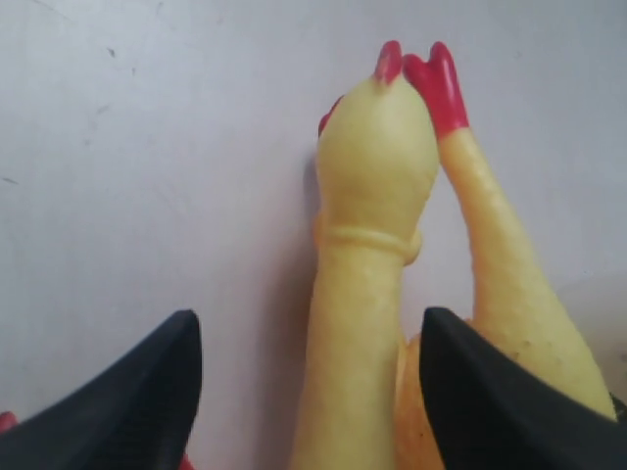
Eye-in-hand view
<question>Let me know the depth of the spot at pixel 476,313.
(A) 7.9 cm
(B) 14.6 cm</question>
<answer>(B) 14.6 cm</answer>
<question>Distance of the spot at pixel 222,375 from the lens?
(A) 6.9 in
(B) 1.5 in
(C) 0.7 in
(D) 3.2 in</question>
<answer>(A) 6.9 in</answer>
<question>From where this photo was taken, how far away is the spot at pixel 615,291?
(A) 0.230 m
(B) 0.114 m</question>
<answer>(A) 0.230 m</answer>
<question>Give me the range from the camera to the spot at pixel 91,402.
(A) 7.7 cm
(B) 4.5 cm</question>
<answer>(A) 7.7 cm</answer>
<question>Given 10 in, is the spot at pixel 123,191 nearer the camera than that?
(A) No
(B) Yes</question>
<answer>(B) Yes</answer>
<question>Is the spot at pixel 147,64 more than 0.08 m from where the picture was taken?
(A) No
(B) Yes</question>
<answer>(B) Yes</answer>
